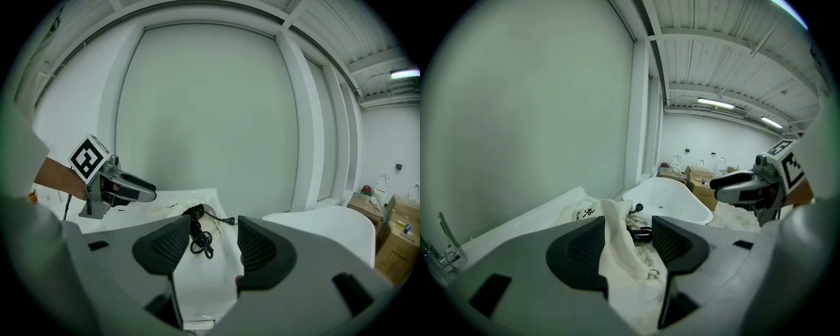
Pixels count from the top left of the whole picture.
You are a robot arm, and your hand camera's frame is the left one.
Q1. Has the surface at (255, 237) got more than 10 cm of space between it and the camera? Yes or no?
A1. No.

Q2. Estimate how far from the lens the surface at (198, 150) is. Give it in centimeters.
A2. Close to 65.6 cm.

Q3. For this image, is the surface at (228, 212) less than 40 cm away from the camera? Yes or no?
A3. No.

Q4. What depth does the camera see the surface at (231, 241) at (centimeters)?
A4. That's 24.2 cm.

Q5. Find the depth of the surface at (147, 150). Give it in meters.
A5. 0.618 m or so.

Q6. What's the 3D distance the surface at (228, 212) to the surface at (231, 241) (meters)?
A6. Approximately 0.539 m.

